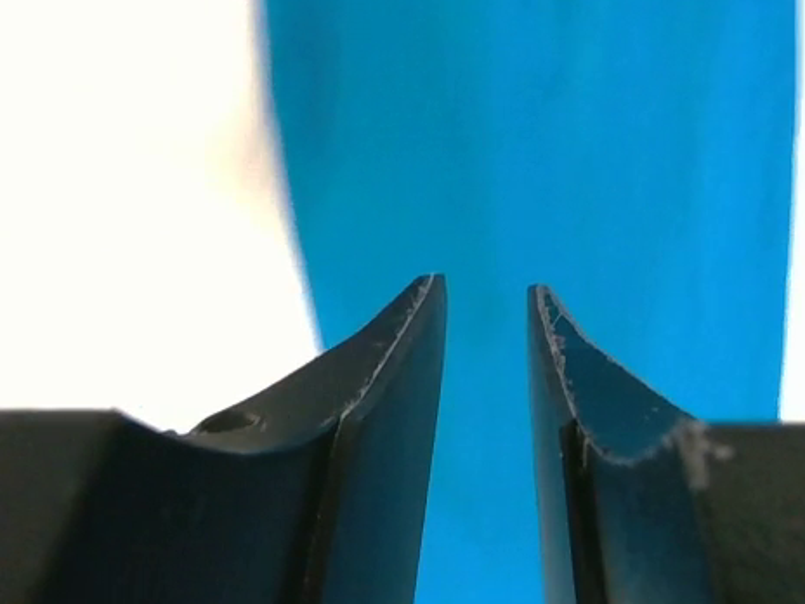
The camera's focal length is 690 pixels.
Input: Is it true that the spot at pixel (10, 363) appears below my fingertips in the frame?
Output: yes
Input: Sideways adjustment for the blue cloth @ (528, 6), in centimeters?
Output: right 1.1 cm
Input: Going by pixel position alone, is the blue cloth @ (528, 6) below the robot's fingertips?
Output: no
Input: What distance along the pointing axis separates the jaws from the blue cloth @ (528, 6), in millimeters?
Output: 140 mm
